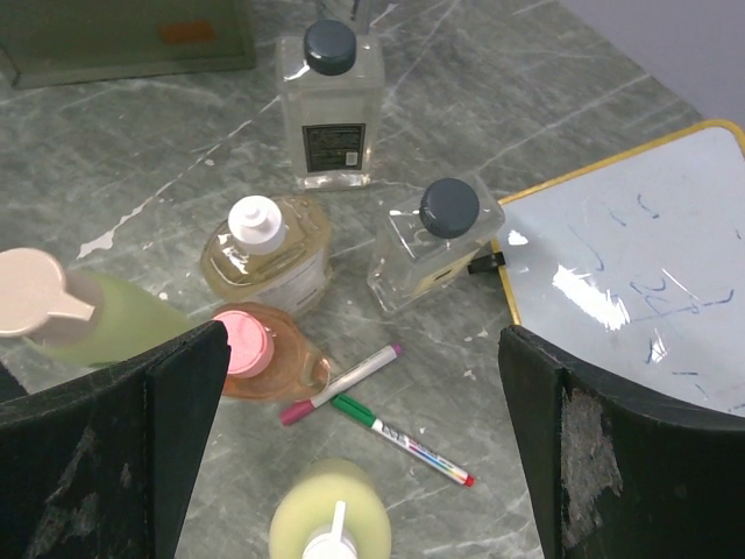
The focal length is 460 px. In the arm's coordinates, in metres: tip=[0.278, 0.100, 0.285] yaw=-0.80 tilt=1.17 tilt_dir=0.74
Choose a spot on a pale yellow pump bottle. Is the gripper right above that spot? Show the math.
Pale yellow pump bottle: pixel (311, 523)
Going straight down, the gripper lands at: (352, 379)
Offset right in the picture ≈ -0.025 m
Offset up in the picture ≈ -0.092 m
Picture right, in the arm's axes = (cos(yaw), sin(yaw)) = (cos(-0.80), sin(-0.80)) = (0.697, -0.717)
Picture up, in the arm's axes = (-sin(yaw), cos(yaw)) = (0.717, 0.697)
Move = offset right × picture right + offset up × picture up = -0.025 × (0.697, -0.717) + (-0.092) × (0.717, 0.697) = (-0.083, -0.046) m
Target = tip + move = (0.278, 0.100) + (-0.083, -0.046) = (0.195, 0.054) m
Distance to move = √((-0.083)² + (-0.046)²) = 0.095 m
Lined up (within 0.02 m)? 0.095 ≥ 0.02, so no
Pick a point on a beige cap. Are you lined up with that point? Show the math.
Beige cap: pixel (35, 297)
Going straight down, the gripper lands at: (352, 379)
Offset right in the picture ≈ -0.169 m
Offset up in the picture ≈ 0.028 m
Picture right, in the arm's axes = (cos(yaw), sin(yaw)) = (cos(-0.80), sin(-0.80)) = (0.697, -0.717)
Picture up, in the arm's axes = (-sin(yaw), cos(yaw)) = (0.717, 0.697)
Move = offset right × picture right + offset up × picture up = -0.169 × (0.697, -0.717) + 0.028 × (0.717, 0.697) = (-0.098, 0.141) m
Target = tip + move = (0.278, 0.100) + (-0.098, 0.141) = (0.180, 0.241) m
Distance to move = √((-0.098)² + 0.141²) = 0.172 m
Lined up (within 0.02 m)? 0.172 ≥ 0.02, so no
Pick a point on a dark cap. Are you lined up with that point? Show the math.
Dark cap: pixel (448, 210)
Going straight down, the gripper lands at: (352, 379)
Offset right in the picture ≈ 0.052 m
Offset up in the picture ≈ 0.089 m
Picture right, in the arm's axes = (cos(yaw), sin(yaw)) = (cos(-0.80), sin(-0.80)) = (0.697, -0.717)
Picture up, in the arm's axes = (-sin(yaw), cos(yaw)) = (0.717, 0.697)
Move = offset right × picture right + offset up × picture up = 0.052 × (0.697, -0.717) + 0.089 × (0.717, 0.697) = (0.100, 0.025) m
Target = tip + move = (0.278, 0.100) + (0.100, 0.025) = (0.378, 0.125) m
Distance to move = √(0.100² + 0.025²) = 0.103 m
Lined up (within 0.02 m)? 0.103 ≥ 0.02, so no
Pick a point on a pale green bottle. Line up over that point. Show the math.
Pale green bottle: pixel (91, 319)
Going straight down, the gripper lands at: (352, 379)
Offset right in the picture ≈ -0.142 m
Offset up in the picture ≈ 0.018 m
Picture right, in the arm's axes = (cos(yaw), sin(yaw)) = (cos(-0.80), sin(-0.80)) = (0.697, -0.717)
Picture up, in the arm's axes = (-sin(yaw), cos(yaw)) = (0.717, 0.697)
Move = offset right × picture right + offset up × picture up = -0.142 × (0.697, -0.717) + 0.018 × (0.717, 0.697) = (-0.086, 0.114) m
Target = tip + move = (0.278, 0.100) + (-0.086, 0.114) = (0.192, 0.214) m
Distance to move = √((-0.086)² + 0.114²) = 0.143 m
Lined up already (within 0.02 m)? 0.143 ≥ 0.02, so no
